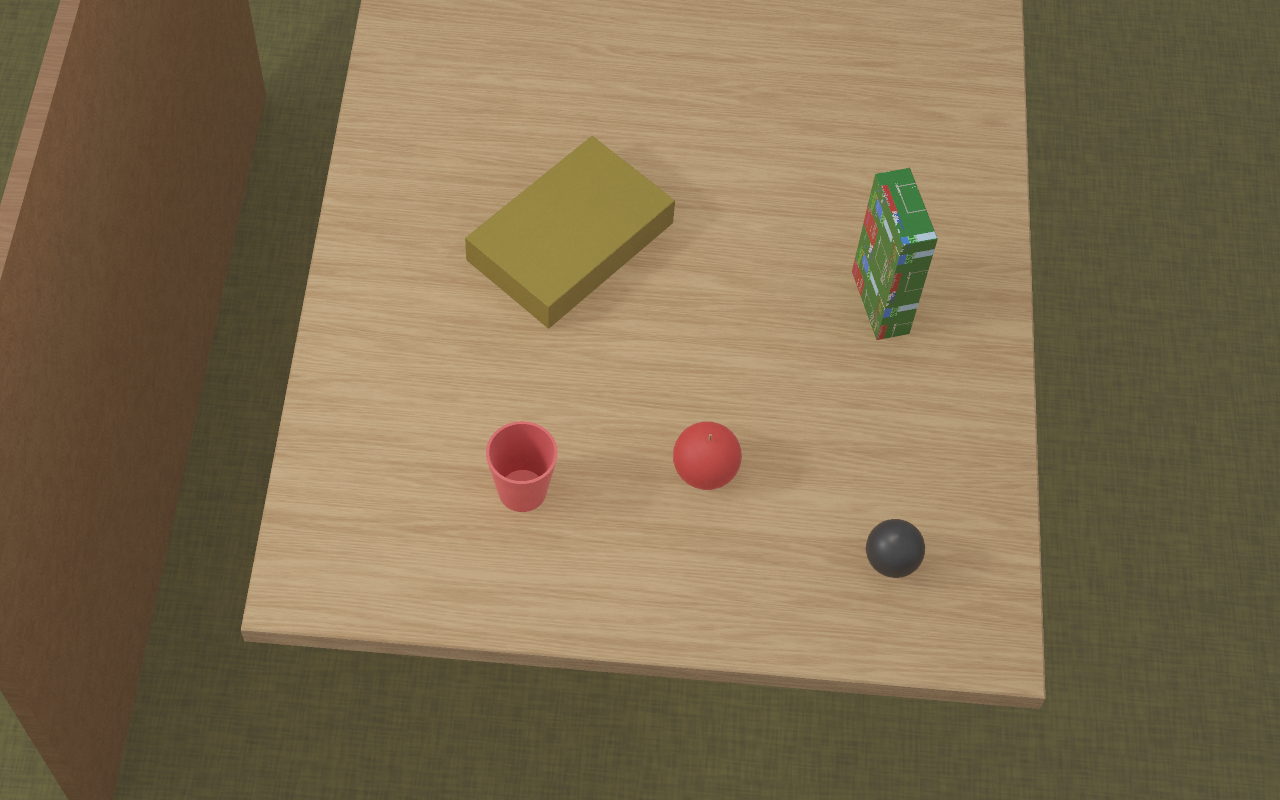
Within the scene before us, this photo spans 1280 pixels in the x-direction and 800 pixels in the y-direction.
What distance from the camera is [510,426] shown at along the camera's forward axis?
1897mm

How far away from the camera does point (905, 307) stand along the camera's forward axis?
79.19 inches

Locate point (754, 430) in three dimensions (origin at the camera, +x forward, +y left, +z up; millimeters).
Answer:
(1995, -115, -31)

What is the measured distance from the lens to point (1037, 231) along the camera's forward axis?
2.928m

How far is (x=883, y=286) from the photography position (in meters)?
1.994

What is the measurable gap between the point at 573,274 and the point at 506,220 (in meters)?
0.096

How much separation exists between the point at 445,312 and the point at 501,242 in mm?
93

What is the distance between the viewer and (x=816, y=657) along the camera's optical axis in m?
1.873

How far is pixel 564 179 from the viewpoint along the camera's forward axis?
6.860 ft

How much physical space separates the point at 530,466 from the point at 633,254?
0.279 meters

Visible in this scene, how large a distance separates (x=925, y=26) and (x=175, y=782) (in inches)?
50.60

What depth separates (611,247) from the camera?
6.724ft

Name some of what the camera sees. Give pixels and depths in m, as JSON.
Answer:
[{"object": "box", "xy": [893, 253], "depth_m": 1.940}]

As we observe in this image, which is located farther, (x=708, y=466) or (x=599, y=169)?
(x=599, y=169)

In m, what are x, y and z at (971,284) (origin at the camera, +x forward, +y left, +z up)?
(2.097, -0.350, 0.122)

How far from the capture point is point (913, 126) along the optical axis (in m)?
2.201

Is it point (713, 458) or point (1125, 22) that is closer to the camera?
point (713, 458)

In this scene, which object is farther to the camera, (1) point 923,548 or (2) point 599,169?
(2) point 599,169
